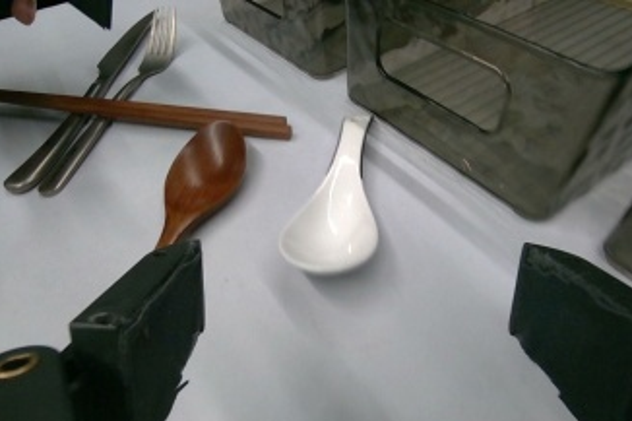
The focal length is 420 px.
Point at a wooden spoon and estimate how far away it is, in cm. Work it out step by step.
Pixel: (206, 171)
Opposite edges: (165, 220), (241, 134)
Apparent size = sqrt((241 - 165)**2 + (220 - 134)**2) = 115 px
Actual size ~ 6.3 cm
Depth = focal length * actual size / apparent size = 420 * 6.3 / 115 = 23.0 cm
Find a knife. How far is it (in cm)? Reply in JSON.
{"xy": [24, 179], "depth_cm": 24.3}
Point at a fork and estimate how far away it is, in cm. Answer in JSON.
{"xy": [159, 53], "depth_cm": 33.8}
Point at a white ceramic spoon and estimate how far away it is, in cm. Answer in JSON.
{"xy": [328, 239], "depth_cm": 18.7}
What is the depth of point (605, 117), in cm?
15.5
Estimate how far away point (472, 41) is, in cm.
17.5
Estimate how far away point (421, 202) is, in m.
0.212
